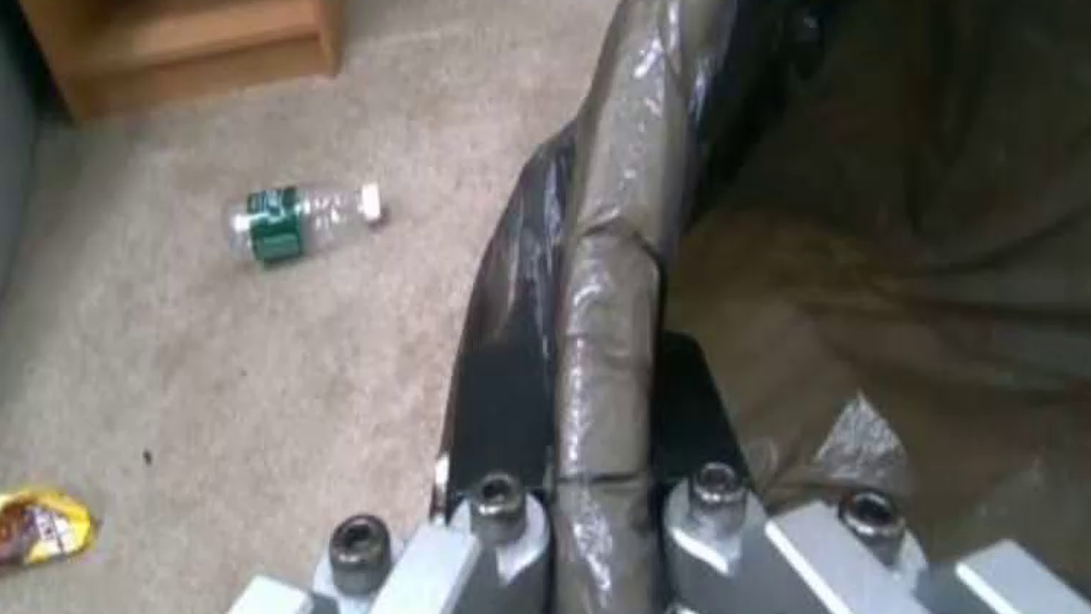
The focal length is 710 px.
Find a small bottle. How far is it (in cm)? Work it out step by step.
Pixel: (277, 224)
Opposite edges: (228, 236), (379, 200)
Apparent size = sqrt((379 - 228)^2 + (236 - 200)^2) = 155 px
True size ≈ 18.1 cm
Depth = focal length * true size / apparent size = 710 * 18.1 / 155 = 82.9 cm
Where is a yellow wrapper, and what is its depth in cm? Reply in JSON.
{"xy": [22, 529], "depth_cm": 63.5}
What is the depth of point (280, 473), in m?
0.663
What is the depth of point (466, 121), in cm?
95.1
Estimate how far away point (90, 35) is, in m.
1.067
